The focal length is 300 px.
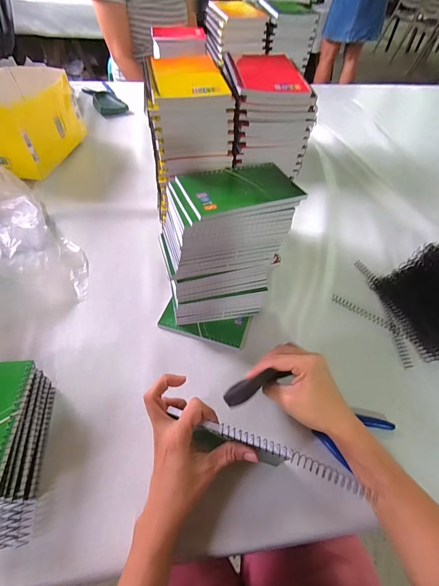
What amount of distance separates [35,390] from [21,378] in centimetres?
2.6

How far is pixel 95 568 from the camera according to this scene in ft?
0.95

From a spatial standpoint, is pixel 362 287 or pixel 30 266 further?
pixel 362 287

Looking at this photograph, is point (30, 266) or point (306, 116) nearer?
point (306, 116)

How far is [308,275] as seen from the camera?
1.749ft

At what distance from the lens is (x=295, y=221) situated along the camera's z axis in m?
0.64

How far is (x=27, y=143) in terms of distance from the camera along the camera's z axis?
0.60 metres

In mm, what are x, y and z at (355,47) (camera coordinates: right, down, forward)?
(826, -1486, 1826)

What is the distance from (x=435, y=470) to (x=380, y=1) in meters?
2.22

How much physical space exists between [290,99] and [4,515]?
0.51 m

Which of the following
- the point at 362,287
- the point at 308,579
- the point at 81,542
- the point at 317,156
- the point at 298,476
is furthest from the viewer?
the point at 317,156

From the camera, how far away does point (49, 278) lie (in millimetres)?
482

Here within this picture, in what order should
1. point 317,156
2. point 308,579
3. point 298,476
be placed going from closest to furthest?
1. point 298,476
2. point 308,579
3. point 317,156

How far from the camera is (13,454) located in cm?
30.3

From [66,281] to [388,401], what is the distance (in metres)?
0.52

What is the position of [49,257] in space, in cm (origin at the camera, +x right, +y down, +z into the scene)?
(-28.5, -6.0, 50.4)

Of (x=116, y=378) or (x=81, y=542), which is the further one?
(x=116, y=378)

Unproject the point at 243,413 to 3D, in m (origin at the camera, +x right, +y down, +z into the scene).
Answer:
(0.030, 0.152, 0.380)

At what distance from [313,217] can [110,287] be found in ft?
1.42

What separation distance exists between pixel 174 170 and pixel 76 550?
0.42 m

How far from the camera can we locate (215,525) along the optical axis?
310mm

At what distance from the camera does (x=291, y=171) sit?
405 mm

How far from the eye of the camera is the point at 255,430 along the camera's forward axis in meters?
0.37
